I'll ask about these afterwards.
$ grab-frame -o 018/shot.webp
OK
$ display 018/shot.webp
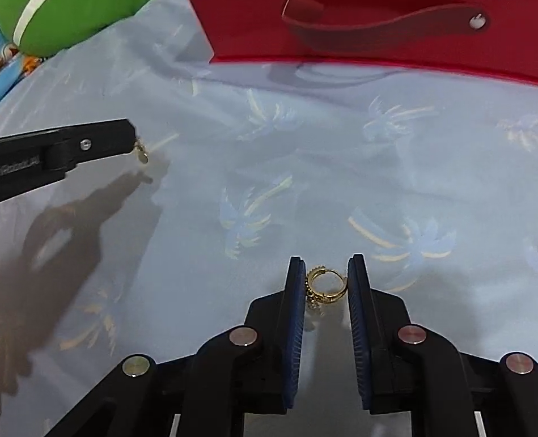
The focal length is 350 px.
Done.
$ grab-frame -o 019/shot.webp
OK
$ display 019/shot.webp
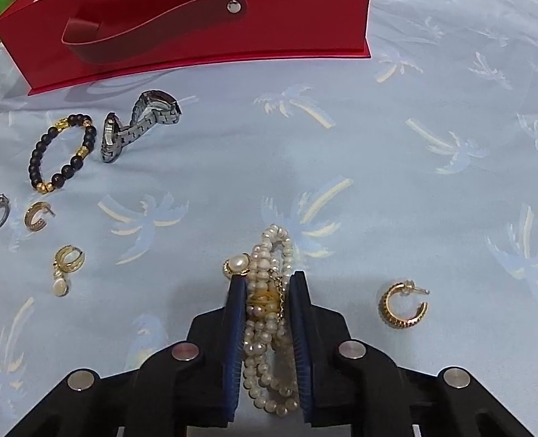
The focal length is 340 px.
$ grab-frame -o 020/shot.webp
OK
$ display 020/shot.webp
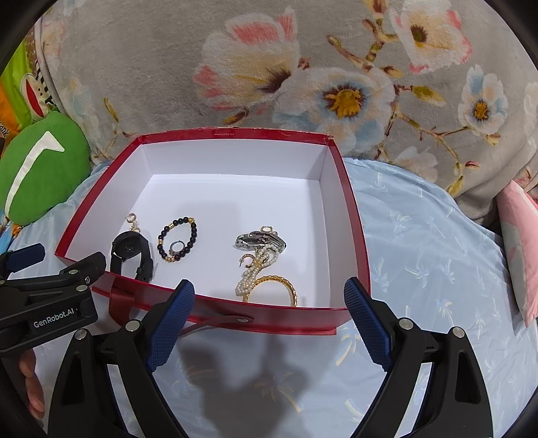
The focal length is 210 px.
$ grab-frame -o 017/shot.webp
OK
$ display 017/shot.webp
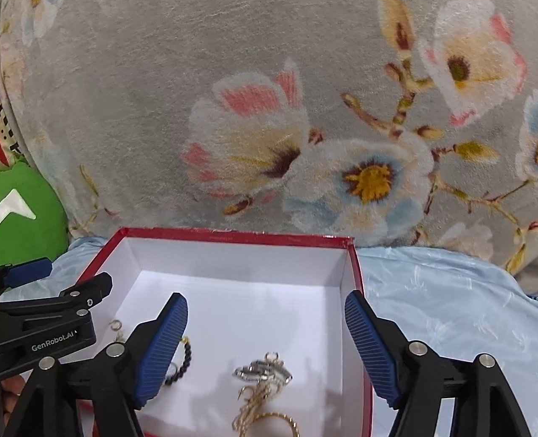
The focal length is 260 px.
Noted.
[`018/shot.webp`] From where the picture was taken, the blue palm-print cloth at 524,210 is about fourteen centimetres away.
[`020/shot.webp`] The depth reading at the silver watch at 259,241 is twenty-six centimetres.
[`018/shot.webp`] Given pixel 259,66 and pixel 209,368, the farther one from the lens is pixel 259,66.
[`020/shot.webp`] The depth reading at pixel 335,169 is twenty-six centimetres.
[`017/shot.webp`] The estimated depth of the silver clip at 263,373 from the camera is twenty-four centimetres.
